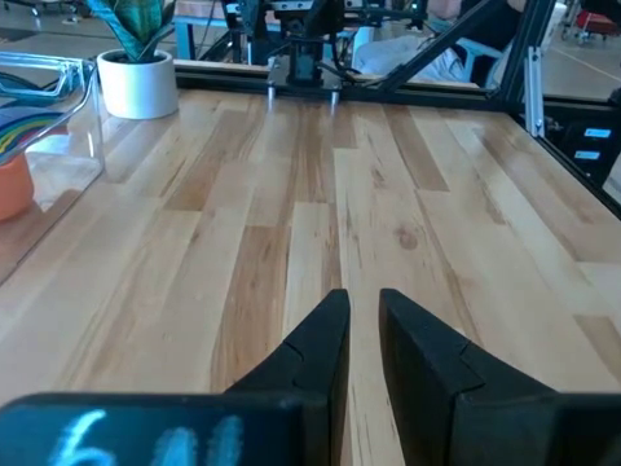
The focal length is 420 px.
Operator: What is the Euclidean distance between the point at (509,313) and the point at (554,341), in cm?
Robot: approx. 3.6 centimeters
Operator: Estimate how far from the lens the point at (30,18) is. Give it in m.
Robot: approx. 4.503 meters
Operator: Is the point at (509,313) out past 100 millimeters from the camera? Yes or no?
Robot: yes
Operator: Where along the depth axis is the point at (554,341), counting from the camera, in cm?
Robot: approx. 29.9 centimeters
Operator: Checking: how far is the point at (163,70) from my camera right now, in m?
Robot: approx. 0.592 meters
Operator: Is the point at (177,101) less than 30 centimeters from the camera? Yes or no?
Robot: no
